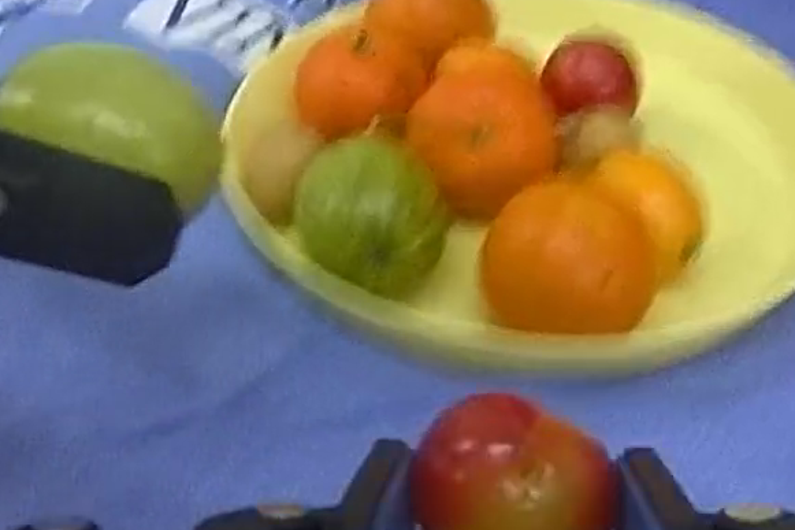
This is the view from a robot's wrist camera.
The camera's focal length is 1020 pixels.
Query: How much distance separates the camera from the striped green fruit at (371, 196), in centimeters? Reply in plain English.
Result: Looking through the camera, the striped green fruit at (371, 196) is about 24 centimeters away.
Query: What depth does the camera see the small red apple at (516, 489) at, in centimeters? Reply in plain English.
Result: The distance between the lens and the small red apple at (516, 489) is 12 centimeters.
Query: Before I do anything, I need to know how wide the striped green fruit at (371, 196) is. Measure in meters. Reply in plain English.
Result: The physical width of the striped green fruit at (371, 196) comes out to 0.04 meters.
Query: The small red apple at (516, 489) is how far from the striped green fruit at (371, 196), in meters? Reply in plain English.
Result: As the crow flies, the striped green fruit at (371, 196) to the small red apple at (516, 489) is 0.13 meters.
